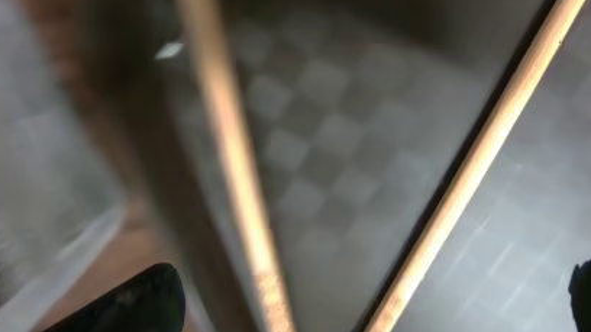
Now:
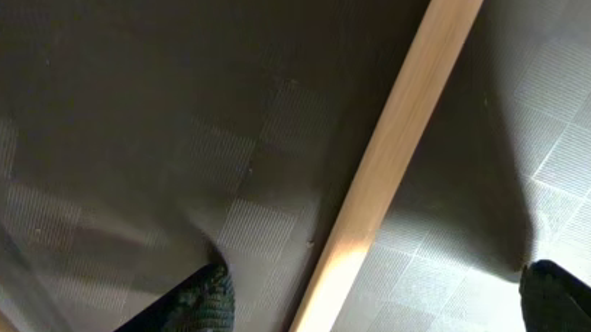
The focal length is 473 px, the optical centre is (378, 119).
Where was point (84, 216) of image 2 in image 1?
[313, 149]
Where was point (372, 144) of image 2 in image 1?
[488, 121]
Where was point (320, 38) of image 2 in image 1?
[470, 57]
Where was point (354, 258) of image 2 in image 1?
[465, 194]
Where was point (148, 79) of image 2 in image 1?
[374, 70]
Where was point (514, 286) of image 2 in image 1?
[561, 228]
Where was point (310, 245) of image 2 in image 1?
[440, 183]
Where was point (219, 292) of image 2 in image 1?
on the gripper
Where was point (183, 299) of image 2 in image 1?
on the gripper
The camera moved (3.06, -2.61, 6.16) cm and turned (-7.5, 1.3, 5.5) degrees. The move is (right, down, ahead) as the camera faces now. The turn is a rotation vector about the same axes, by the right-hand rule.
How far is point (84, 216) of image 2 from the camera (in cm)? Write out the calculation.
Same point in image 1: (313, 149)
Lens distortion: small
With the camera's turn undone = (313, 149) rotated by (7.5, -1.3, -5.5) degrees = (302, 94)
Disparity in x = 302 - 84 = 218 px
Pixels from centre = 302 - 378 = -76 px
Depth = (focal length * move right - pixels from centre * move ahead) / disparity = (473 * 3.06 - (-76) * 6.16) / 218 = (1447.38 - (-468.16)) / 218 = 1915.54 / 218 = 8.8 cm
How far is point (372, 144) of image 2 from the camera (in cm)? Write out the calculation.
Same point in image 1: (488, 121)
Lens distortion: small
With the camera's turn undone = (488, 121) rotated by (7.5, -1.3, -5.5) degrees = (474, 49)
Disparity in x = 474 - 372 = 102 px
Pixels from centre = 474 - 378 = 96 px
Depth = (focal length * move right - pixels from centre * move ahead) / disparity = (473 * 3.06 - 96 * 6.16) / 102 = (1447.38 - 591.36) / 102 = 856.02 / 102 = 8.4 cm
